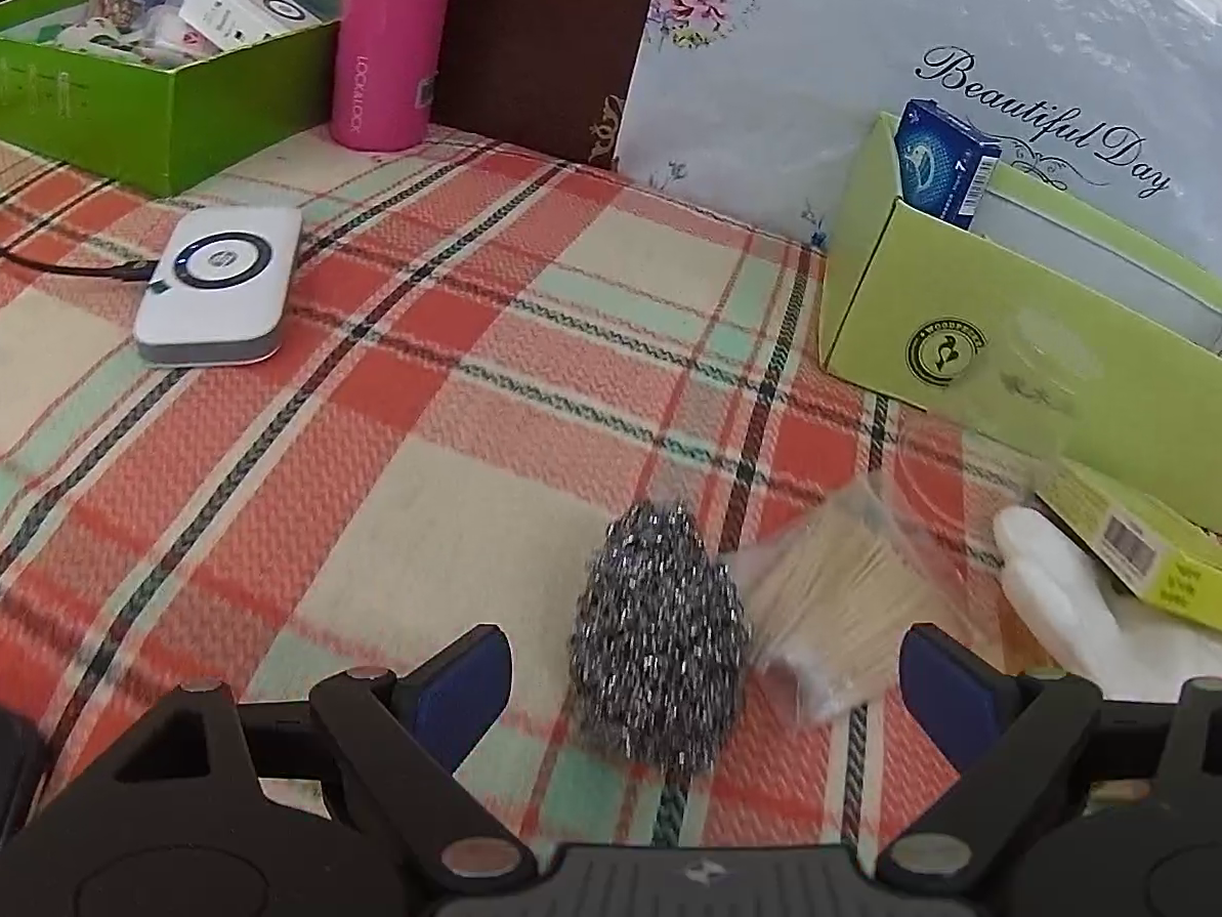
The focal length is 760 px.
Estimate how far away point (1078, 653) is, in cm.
21.1
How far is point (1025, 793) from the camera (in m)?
0.068
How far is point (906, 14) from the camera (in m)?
0.366
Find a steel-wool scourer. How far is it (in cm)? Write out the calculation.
Pixel: (661, 659)
Edges: (575, 619), (749, 655)
Apparent size = √((749 - 575)² + (655 - 619)²) = 178 px
Actual size ≈ 4.5 cm
Depth = focal length × actual size / apparent size = 760 × 4.5 / 178 = 19.2 cm
